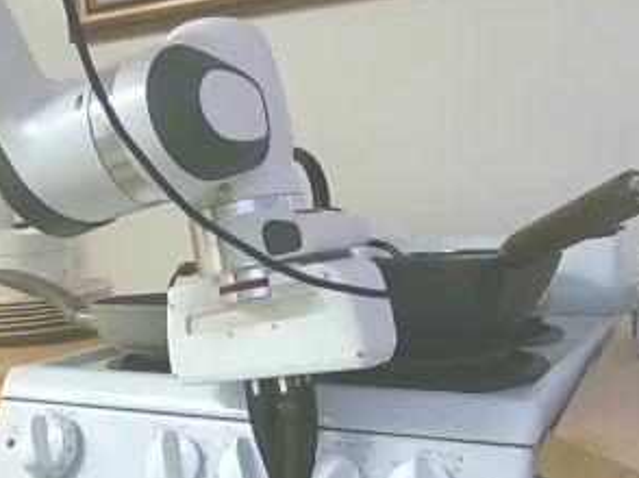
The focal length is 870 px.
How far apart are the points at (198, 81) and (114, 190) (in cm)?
8.7
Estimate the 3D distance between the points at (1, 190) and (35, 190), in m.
0.027
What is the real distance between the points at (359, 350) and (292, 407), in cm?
8.3
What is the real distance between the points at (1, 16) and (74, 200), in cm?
12.4
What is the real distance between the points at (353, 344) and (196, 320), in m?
0.155
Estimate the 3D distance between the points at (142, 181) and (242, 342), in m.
0.152
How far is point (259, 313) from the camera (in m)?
0.612
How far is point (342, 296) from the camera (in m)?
0.548
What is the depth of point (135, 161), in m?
0.516
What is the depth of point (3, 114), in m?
0.550
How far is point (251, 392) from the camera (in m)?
0.635
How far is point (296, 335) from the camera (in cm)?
58.6
